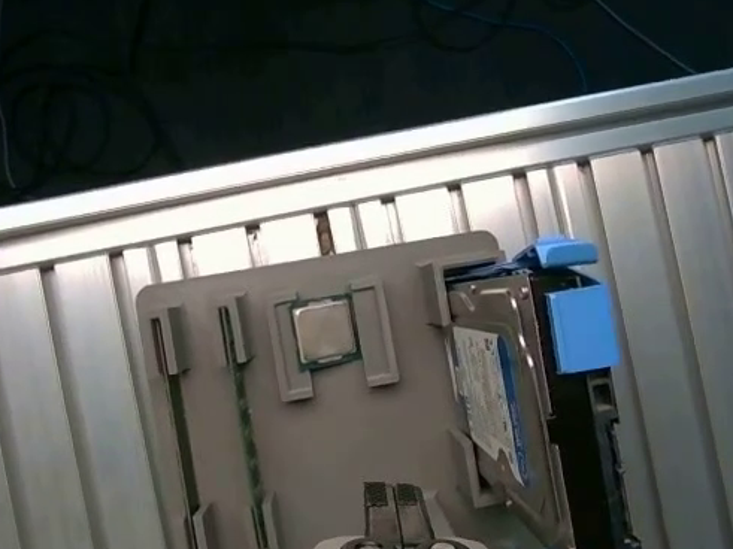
Prompt: How much distance separates the camera from the point at (3, 15)?
Response: Its depth is about 1.135 metres.

Prompt: Camera-wise, the point at (387, 152) or the point at (91, 123), which is closer?
Response: Going with the point at (387, 152).

Prompt: Kindly provide the distance between the point at (330, 354) and the point at (532, 502).
Response: Around 0.139 metres.

Prompt: The point at (674, 70) — depth?
Response: The camera is 1.212 metres from the point at (674, 70).

Prompt: Say the depth of the point at (633, 66).
Response: 1.206 metres or so.

Prompt: As seen in the photo, which lies farther from the camera: the point at (532, 502) or the point at (330, 354)?
Response: The point at (330, 354) is further.

Prompt: how far between the point at (633, 66) and the point at (91, 123)
Response: Estimated: 1.088 metres.

